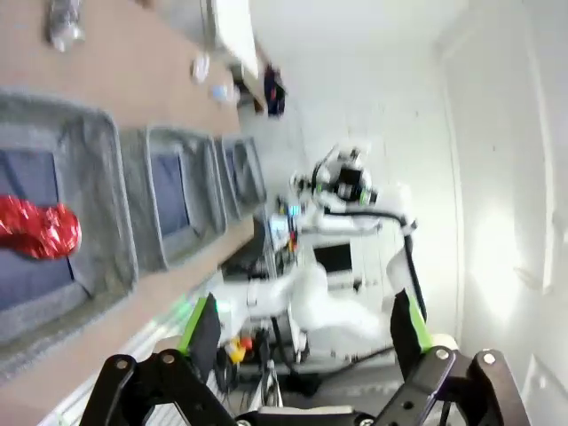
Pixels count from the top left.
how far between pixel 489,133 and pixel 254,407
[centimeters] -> Close to 278.3 cm.
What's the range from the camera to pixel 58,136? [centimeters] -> Roughly 31.7 cm.
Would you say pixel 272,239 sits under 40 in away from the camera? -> No
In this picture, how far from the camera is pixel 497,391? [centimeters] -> Maybe 6.9 cm.
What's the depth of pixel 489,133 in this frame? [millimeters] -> About 2421 mm.
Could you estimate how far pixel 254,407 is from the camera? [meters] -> Looks like 1.016 m.
